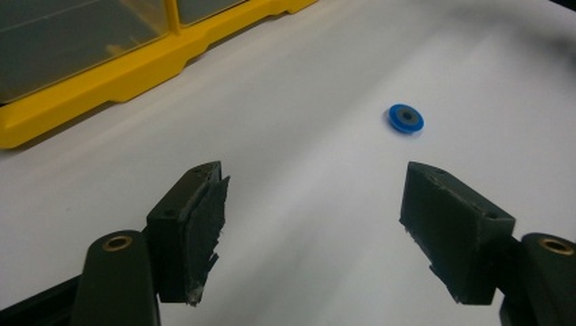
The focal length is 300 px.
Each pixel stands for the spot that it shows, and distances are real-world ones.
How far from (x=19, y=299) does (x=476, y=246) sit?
19.2 centimetres

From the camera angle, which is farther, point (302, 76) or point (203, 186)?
point (302, 76)

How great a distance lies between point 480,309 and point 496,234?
137mm

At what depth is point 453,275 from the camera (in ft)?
0.253

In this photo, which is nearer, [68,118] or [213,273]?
[213,273]

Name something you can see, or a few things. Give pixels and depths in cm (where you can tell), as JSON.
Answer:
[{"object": "blue ring", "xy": [406, 118]}, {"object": "organizer case", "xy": [102, 75], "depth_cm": 19.0}]

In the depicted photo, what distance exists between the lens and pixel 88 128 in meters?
0.197

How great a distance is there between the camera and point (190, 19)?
0.738ft

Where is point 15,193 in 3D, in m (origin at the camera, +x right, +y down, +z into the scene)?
(-0.154, 0.018, 0.166)

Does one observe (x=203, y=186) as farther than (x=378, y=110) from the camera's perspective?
No

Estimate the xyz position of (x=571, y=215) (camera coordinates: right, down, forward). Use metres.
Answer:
(0.211, 0.039, 0.217)

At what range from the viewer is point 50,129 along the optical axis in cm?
19.1

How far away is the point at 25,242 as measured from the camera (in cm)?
15.4

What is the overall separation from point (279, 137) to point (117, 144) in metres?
0.109

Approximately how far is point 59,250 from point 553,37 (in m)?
0.546

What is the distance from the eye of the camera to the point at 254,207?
0.601 feet

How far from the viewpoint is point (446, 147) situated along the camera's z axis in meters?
0.236

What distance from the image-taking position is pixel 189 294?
0.072 metres
